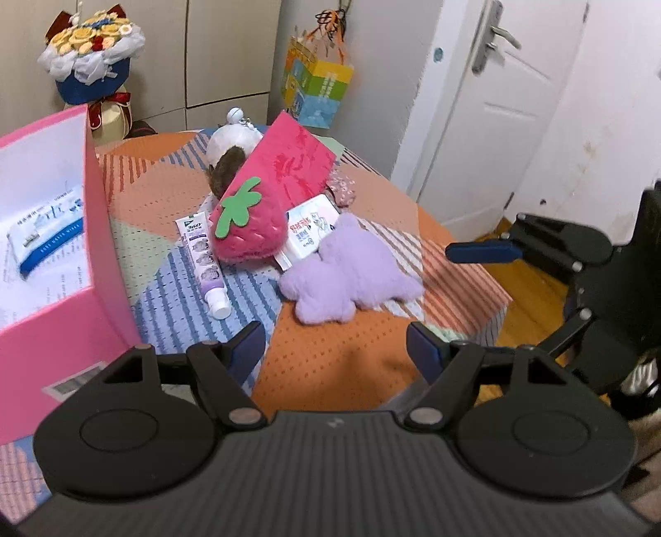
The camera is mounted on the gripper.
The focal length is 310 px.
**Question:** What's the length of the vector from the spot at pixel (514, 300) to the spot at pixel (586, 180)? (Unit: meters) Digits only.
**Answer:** 0.679

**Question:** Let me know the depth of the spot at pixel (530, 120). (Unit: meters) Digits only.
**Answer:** 0.957

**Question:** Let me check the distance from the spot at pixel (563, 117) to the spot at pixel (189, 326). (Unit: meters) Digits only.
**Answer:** 1.566

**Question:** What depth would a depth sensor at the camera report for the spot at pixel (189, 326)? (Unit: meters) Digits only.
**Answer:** 0.213

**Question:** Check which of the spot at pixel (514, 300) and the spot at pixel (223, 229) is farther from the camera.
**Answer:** spot at pixel (514, 300)

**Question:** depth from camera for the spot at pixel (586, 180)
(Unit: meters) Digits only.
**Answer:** 1.034

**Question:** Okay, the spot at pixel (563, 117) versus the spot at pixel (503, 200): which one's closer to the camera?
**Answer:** spot at pixel (563, 117)

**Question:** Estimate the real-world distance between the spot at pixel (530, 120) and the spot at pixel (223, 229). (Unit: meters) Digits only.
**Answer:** 1.249

